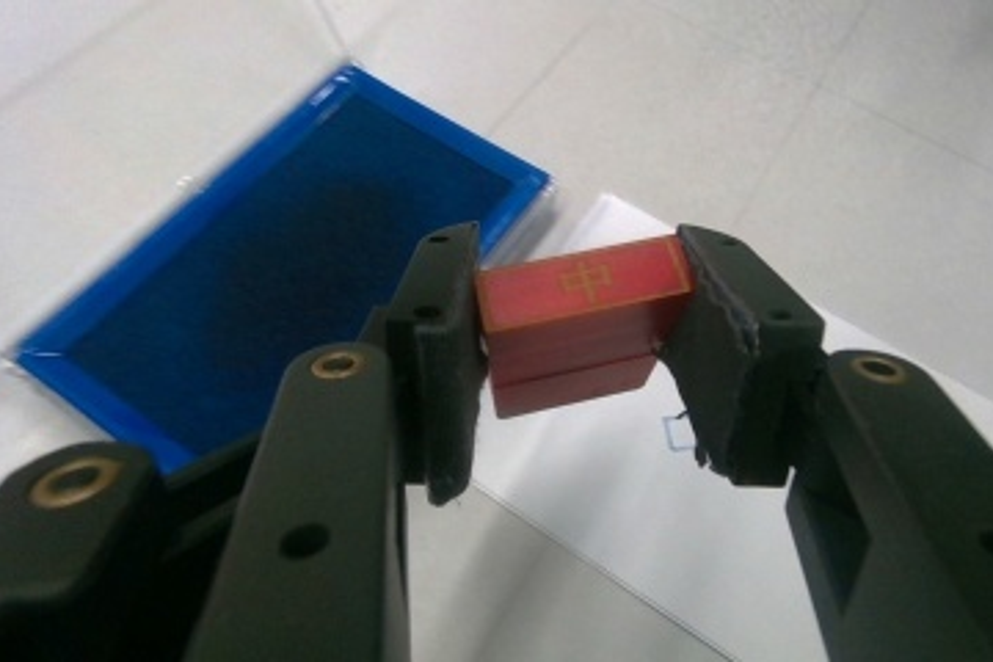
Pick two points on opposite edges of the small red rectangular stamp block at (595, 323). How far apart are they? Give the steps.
Physical size ≈ 2.9 cm
Edge pixels: (487, 345), (682, 306)
Size in pixels = √((682 - 487)² + (345 - 306)²) = 199 px
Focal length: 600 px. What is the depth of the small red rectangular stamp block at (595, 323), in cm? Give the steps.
Depth = focal length × physical size / size in pixels = 600 × 2.9 / 199 = 8.7 cm
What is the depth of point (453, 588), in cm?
15.1
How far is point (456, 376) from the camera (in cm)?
7.5
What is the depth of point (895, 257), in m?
0.20
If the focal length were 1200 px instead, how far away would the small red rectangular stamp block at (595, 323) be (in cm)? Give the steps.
Depth = focal length × physical size / size in pixels = 1200 × 2.9 / 199 = 17.5 cm
